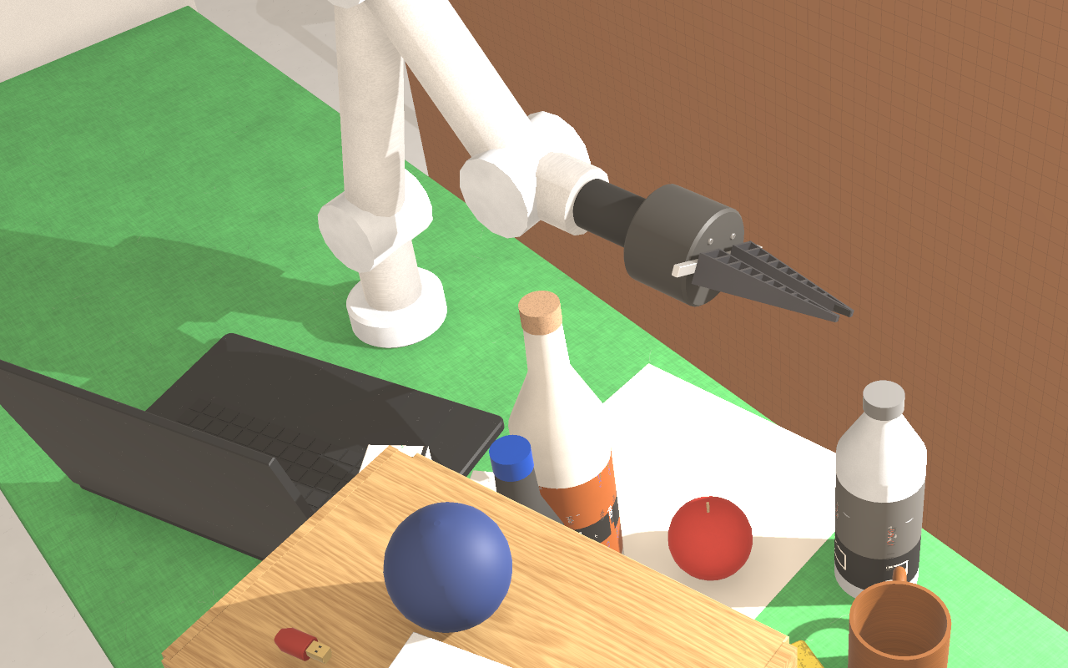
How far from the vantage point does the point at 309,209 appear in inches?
66.51

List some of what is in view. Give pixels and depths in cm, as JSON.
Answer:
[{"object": "ball", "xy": [447, 567], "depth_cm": 76.1}]

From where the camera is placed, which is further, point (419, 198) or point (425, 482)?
point (419, 198)

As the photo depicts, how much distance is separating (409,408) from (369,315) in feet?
0.44

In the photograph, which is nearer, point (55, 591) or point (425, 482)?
point (425, 482)

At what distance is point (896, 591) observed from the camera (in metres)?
1.05

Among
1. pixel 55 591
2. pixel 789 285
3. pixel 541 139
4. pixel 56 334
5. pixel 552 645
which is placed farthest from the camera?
pixel 55 591

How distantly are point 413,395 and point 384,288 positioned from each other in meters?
0.12

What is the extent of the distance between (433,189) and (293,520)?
0.66 metres

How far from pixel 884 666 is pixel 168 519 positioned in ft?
2.17

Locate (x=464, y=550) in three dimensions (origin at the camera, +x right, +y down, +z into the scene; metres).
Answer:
(-0.038, 0.117, 0.765)

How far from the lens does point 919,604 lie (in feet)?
3.46

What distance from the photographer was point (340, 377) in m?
1.43

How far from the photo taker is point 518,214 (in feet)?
3.92

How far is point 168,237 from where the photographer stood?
1.68m

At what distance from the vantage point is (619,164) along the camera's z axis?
2.04m

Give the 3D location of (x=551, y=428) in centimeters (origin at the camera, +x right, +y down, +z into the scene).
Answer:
(1.3, 7.0, 104.9)

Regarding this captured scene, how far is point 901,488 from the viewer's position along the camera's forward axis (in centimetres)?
105.9
